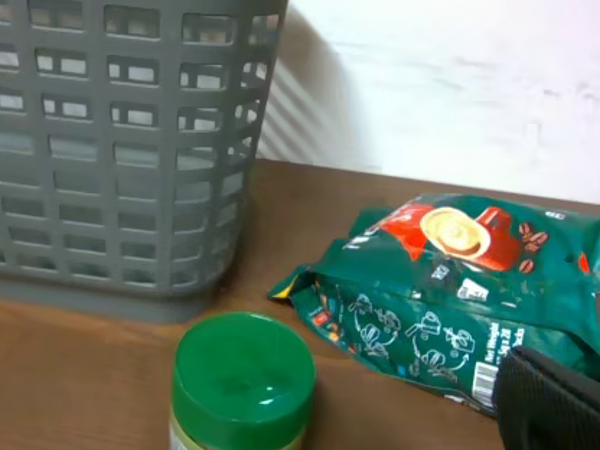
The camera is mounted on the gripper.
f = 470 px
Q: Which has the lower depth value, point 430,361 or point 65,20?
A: Point 65,20
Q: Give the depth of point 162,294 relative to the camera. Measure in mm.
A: 310 mm
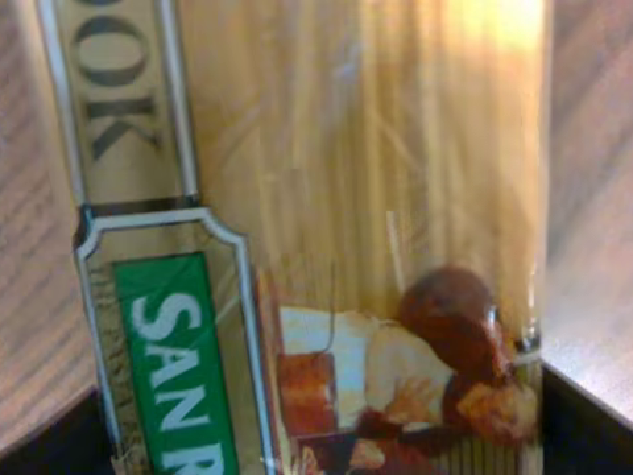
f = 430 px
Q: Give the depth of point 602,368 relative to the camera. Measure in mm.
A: 91 mm
